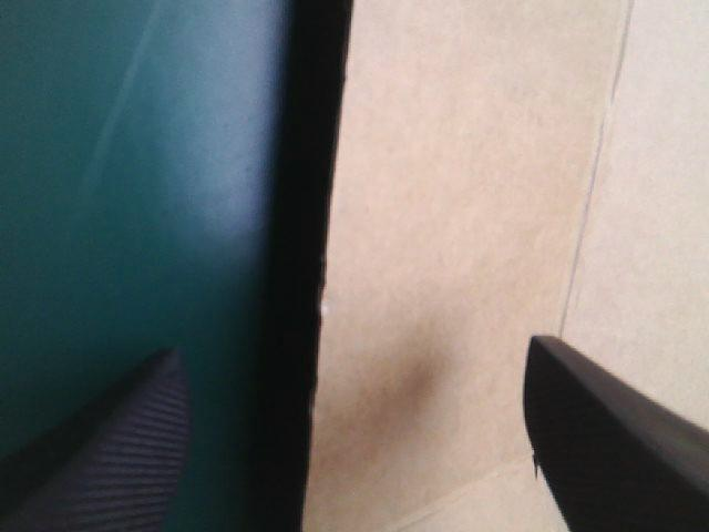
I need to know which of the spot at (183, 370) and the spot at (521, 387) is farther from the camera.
spot at (521, 387)

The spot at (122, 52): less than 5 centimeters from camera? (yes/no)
No.

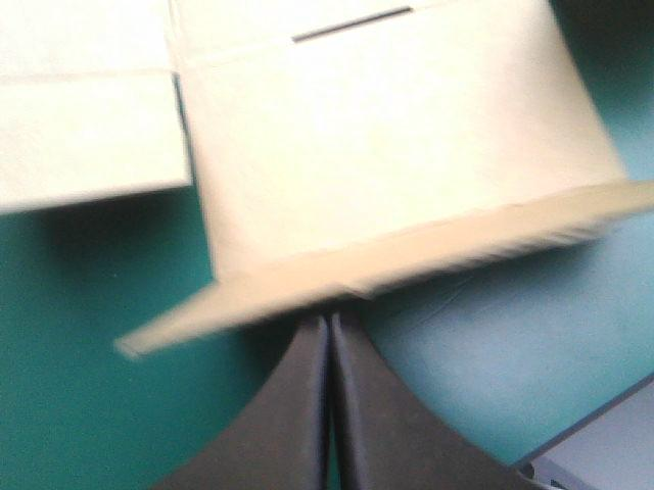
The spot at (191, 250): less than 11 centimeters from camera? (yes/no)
No.

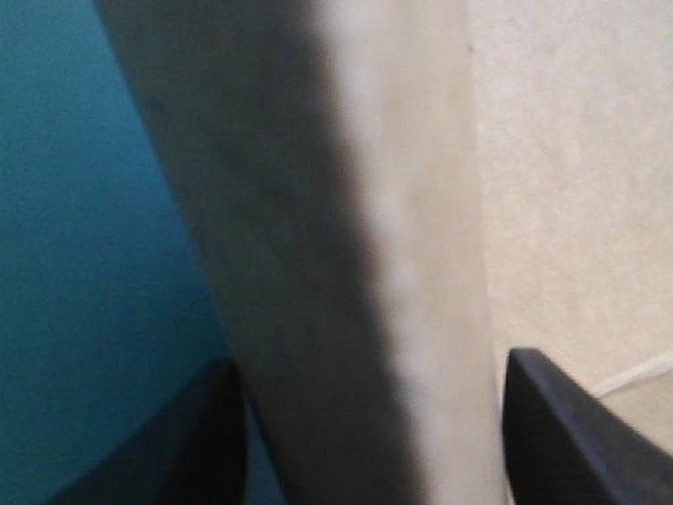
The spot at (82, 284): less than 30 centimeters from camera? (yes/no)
Yes.

